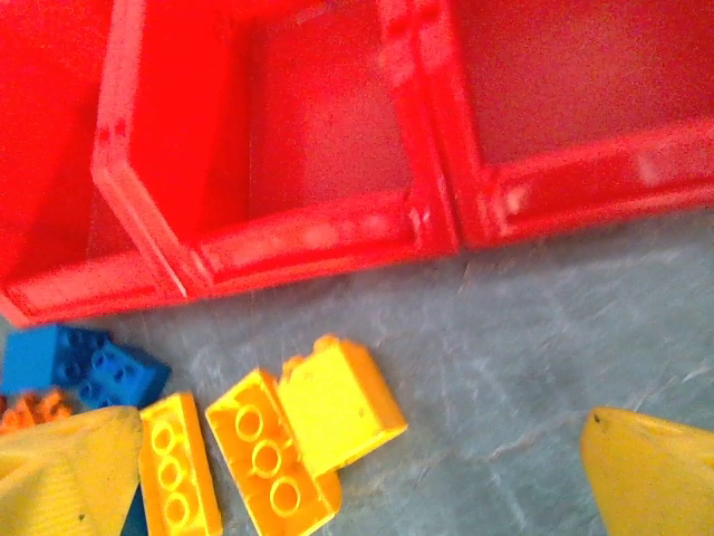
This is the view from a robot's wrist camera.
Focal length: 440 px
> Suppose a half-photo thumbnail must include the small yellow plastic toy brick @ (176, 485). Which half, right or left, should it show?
left
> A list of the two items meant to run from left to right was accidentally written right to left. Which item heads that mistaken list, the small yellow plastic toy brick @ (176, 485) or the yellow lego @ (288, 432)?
the yellow lego
